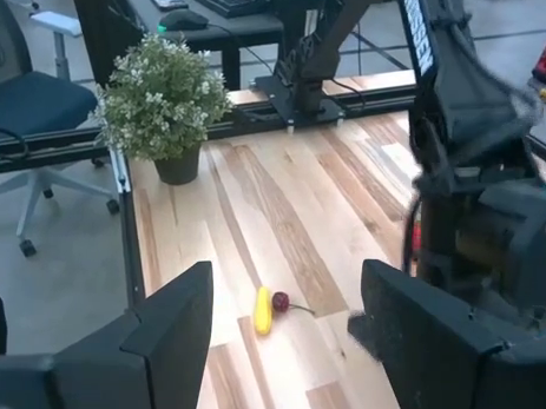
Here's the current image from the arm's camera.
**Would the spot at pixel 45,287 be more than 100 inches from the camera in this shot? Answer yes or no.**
No

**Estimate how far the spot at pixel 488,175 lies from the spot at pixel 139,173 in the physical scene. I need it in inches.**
20.2 inches

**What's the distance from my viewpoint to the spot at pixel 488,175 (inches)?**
11.9 inches

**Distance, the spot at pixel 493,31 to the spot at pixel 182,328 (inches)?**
186.2 inches

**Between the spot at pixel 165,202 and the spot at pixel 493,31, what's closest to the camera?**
The spot at pixel 165,202

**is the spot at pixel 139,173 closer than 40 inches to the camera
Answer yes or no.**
Yes

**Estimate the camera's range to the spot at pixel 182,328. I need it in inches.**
2.9 inches

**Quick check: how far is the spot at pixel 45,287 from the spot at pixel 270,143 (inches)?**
48.9 inches

